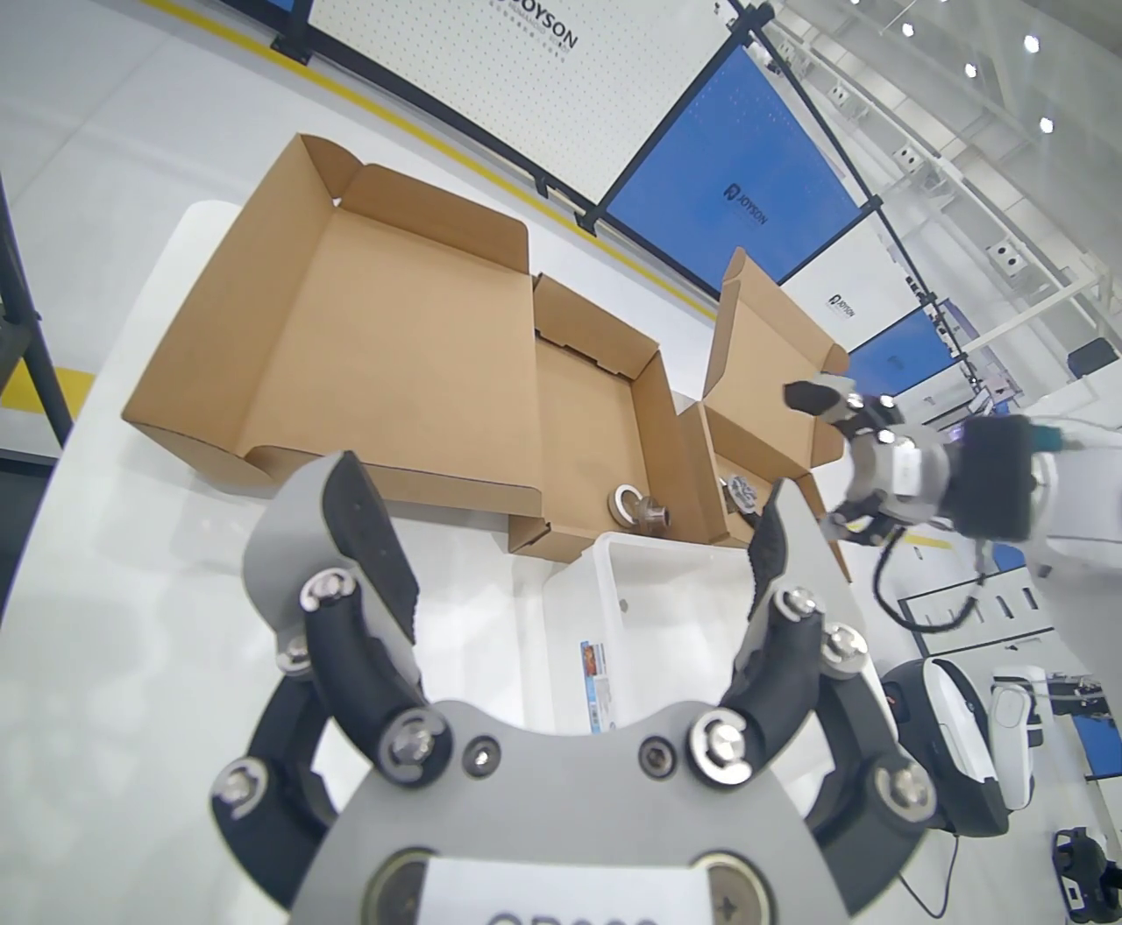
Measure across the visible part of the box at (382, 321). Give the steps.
Physical size ≈ 28.1 cm
Edges: (184, 303), (534, 336)
Size in the image = √((534 − 184)² + (336 − 303)²) = 352 px
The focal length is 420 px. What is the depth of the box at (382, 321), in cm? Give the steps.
Distance = focal length × physical size / size in the image = 420 × 28.1 / 352 = 33.5 cm
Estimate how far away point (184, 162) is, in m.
1.08
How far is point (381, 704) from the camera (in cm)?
6.8
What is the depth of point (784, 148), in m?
2.15
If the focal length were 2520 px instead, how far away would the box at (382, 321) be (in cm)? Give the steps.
Distance = focal length × physical size / size in the image = 2520 × 28.1 / 352 = 201.2 cm
